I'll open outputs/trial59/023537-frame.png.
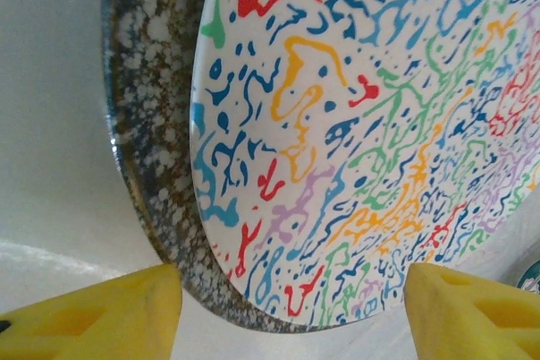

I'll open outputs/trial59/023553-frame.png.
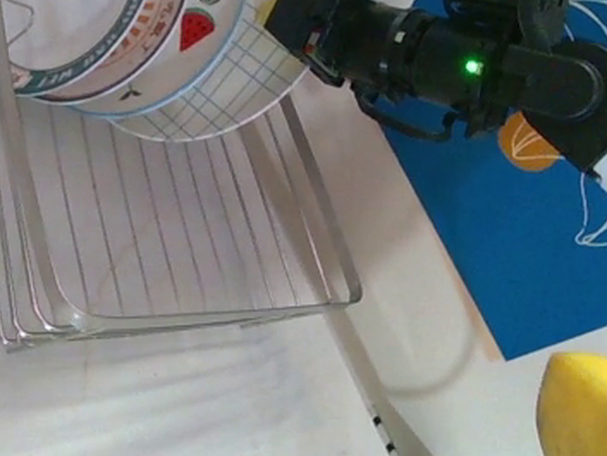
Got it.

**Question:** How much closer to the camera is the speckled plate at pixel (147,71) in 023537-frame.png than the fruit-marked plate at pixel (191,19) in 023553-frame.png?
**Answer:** 17.7 inches.

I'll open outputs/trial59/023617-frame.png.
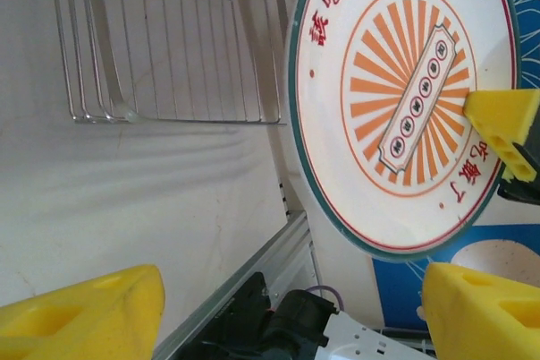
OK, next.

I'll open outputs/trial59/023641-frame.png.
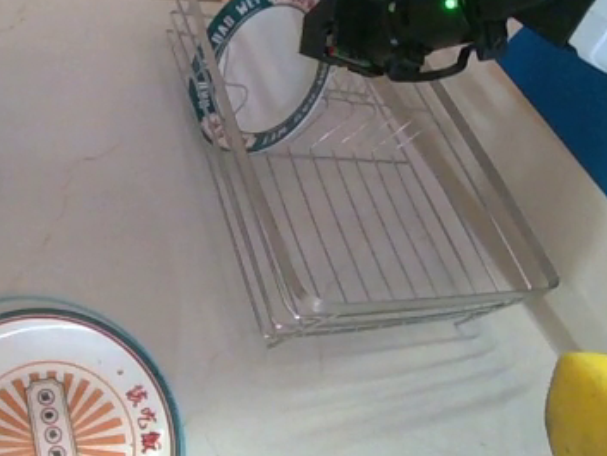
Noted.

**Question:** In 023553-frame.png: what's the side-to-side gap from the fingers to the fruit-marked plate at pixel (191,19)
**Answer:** Left: 1.9 inches.

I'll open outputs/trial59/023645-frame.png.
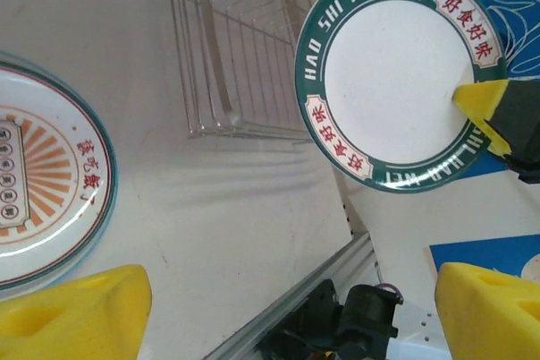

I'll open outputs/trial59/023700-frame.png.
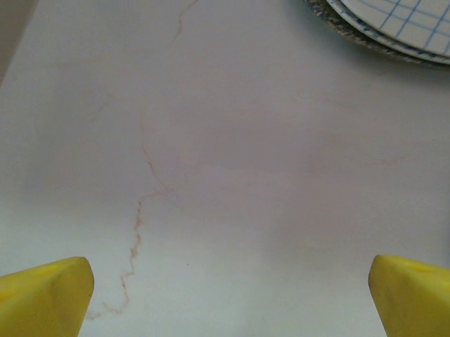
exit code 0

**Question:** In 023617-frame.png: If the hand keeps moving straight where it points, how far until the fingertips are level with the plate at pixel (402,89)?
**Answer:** 4.5 inches.

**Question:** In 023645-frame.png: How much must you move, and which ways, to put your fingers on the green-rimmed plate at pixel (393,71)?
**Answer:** Right: 3.3 inches; up: 0.3 inches; forward: 8.5 inches.

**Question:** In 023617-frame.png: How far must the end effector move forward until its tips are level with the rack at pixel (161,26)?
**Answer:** 15.8 inches.

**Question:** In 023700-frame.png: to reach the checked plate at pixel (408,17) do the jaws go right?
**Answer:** Yes.

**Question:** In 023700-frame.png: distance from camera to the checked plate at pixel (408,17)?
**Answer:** 7.9 inches.

